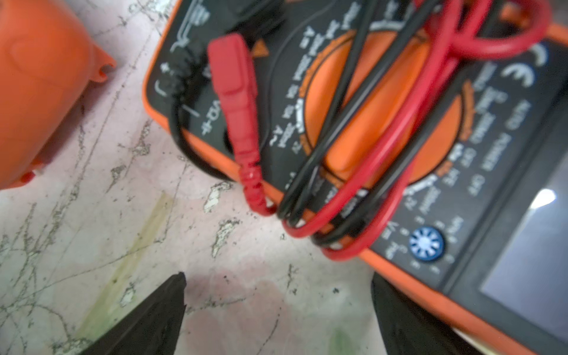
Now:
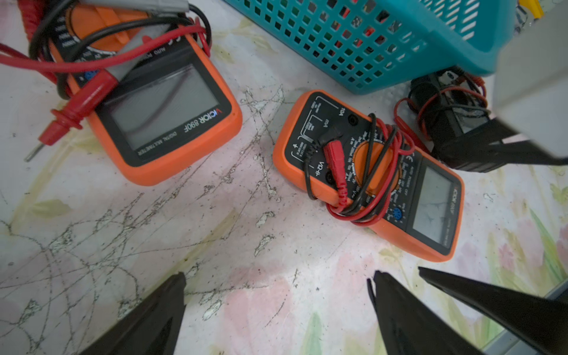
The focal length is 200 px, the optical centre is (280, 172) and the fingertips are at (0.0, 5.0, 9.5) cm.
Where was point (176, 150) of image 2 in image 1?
out of view
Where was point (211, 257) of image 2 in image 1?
[148, 271]
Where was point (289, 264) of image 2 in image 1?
[274, 259]
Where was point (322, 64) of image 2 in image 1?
out of view
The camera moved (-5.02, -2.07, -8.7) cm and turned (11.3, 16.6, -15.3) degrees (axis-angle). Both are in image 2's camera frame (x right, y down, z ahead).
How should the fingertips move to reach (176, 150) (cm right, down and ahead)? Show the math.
In image 1: out of view, so can't triangulate
Depth by eye ~ 11.8 cm
Right of the camera = (x - centre x) * depth / focal length = (176 - 280) * 11.8 / 200 = -6.1 cm
Down from the camera = (y - centre y) * depth / focal length = (150 - 172) * 11.8 / 200 = -1.3 cm
From the fingertips = (right, down, depth) - fingertips = (-6.1, -1.3, 11.8) - (0.0, 5.0, 9.5) = (-6.1, -6.3, 2.3) cm
Is that point where the fingertips would close? no
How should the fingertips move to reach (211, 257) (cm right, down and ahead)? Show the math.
In image 1: (148, 271)
Lens distortion: small
Corrected for the turn = (148, 271) rotated by (-11.3, -16.6, 15.3) degrees = (-33, 303)
Shift in x = -33 - 211 = -244 px
Pixels from centre = -33 - 280 = -313 px
Depth = (focal length * move right - pixels from centre * move ahead) / shift = (200 * (-5.02) - (-313) * (-8.7)) / (-244) = (-1004 - 2723.1) / (-244) = -3727.1 / (-244) = 15.3 cm
Right of the camera ~ -5.3 cm
Down from the camera ~ 6.1 cm
From the fingertips = (right, down, depth) - fingertips = (-5.3, 6.1, 15.3) - (0.0, 5.0, 9.5) = (-5.3, 1.1, 5.8) cm
Is that point where the fingertips would close? no
